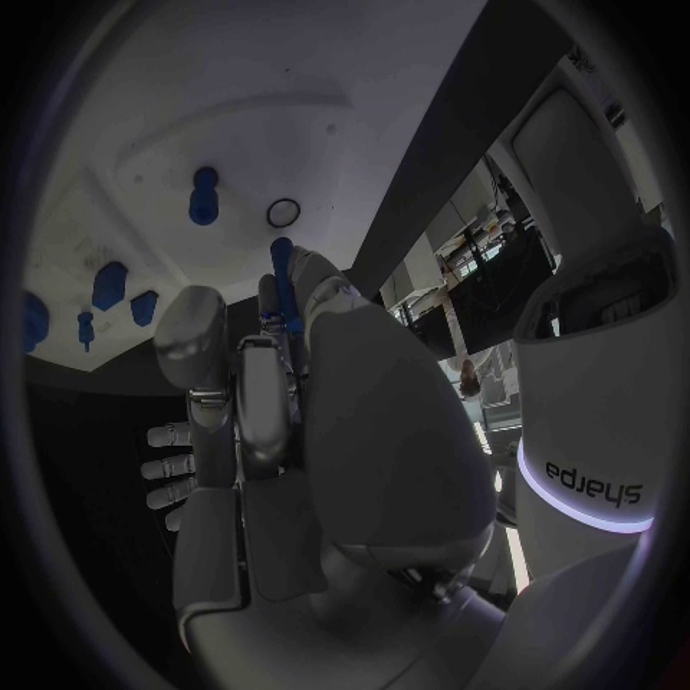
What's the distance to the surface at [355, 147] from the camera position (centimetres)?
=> Close to 9.0 centimetres.
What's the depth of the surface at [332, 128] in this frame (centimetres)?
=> That's 7.4 centimetres.
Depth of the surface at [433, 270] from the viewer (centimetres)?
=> About 144.1 centimetres.
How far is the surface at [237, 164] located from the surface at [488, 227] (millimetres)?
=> Straight line: 979 millimetres.
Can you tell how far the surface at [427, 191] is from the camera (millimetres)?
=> 150 millimetres from the camera.
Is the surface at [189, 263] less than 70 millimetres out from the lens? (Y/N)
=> N.
